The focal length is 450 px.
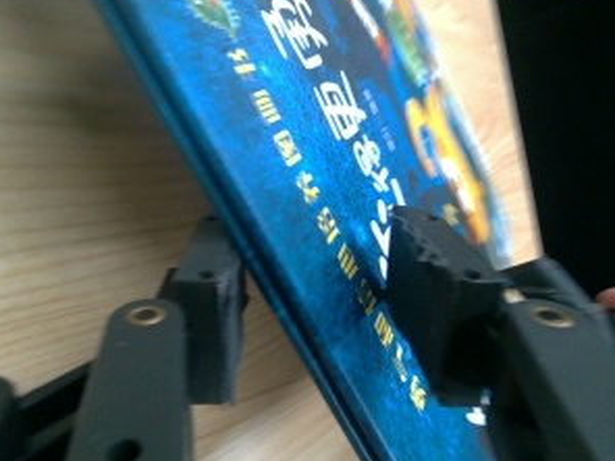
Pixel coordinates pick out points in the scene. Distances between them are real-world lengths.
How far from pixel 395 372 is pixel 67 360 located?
0.273ft

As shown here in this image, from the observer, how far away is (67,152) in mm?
116

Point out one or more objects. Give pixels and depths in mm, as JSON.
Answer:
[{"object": "book", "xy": [331, 123], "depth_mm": 136}]

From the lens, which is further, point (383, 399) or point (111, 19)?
point (383, 399)

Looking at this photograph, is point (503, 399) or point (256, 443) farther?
point (256, 443)

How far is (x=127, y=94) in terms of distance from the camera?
0.134 m

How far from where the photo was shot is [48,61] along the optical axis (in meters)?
0.116

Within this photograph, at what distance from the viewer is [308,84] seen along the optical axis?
0.132m

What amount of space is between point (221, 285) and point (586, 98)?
4.304 ft

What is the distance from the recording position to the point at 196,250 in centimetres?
8.0

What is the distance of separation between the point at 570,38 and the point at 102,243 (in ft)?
4.316

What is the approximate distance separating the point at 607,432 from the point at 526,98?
132.3cm

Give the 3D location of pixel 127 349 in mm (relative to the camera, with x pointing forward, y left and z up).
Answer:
(60, 25, -17)

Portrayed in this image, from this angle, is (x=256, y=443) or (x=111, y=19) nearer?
(x=111, y=19)

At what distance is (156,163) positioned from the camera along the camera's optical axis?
13.9 cm

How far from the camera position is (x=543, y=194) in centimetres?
122.4

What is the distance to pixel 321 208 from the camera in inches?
4.50

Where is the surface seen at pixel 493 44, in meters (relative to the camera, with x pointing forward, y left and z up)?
(0.540, -0.213, 0.215)
